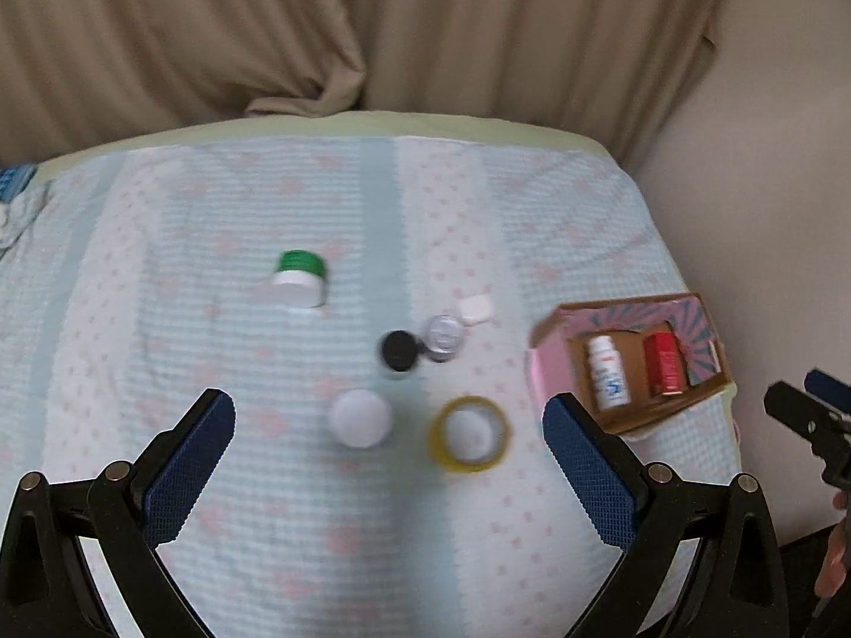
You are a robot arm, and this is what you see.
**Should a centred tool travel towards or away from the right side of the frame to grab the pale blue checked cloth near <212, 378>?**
away from

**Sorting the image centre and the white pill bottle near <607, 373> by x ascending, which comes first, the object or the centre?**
the centre

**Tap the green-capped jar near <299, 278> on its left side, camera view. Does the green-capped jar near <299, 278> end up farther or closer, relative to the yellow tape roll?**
closer

